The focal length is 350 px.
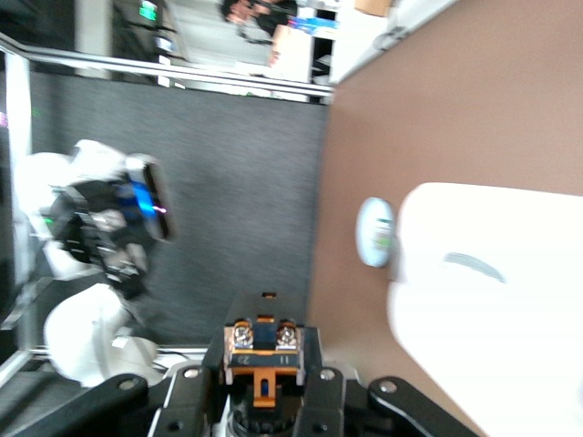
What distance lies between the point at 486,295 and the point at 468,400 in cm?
11.5

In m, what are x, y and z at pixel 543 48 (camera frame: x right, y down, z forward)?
(0.342, -0.235, 0.479)

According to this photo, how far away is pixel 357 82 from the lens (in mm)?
1182

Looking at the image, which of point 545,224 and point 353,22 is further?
point 353,22

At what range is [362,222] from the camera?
1012 millimetres

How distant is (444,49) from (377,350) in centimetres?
72.3

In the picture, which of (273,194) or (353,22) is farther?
(273,194)

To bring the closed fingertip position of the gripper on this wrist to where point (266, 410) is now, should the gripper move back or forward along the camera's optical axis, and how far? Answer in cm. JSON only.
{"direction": "back", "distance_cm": 3.4}

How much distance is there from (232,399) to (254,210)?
1454 mm

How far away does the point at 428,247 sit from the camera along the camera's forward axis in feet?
1.488

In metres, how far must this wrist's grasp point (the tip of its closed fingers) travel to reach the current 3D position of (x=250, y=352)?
0.038

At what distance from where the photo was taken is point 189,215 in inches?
60.30

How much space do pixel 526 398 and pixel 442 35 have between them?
0.688 meters

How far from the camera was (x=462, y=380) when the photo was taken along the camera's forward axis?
0.377 m

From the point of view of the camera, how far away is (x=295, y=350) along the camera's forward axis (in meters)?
0.130

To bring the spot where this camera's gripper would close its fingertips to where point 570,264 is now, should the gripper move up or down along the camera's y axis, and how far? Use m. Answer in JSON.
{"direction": "up", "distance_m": 0.026}

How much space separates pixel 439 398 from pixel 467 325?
0.368m

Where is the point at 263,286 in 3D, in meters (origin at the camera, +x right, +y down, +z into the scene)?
(-0.139, 0.305, 1.629)

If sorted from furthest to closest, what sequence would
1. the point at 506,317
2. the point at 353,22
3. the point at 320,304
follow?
the point at 320,304
the point at 353,22
the point at 506,317

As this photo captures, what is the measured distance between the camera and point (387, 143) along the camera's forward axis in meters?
0.936

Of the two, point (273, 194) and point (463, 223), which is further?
point (273, 194)

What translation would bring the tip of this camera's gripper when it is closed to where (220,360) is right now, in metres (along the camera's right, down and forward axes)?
(-0.016, -0.008, -0.034)

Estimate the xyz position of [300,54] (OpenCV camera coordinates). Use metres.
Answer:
(0.041, -1.076, 2.274)

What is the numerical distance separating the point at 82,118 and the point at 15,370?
103.0 cm

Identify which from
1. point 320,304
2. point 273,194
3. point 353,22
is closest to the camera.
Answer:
point 353,22

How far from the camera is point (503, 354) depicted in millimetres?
326

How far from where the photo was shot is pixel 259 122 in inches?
59.61
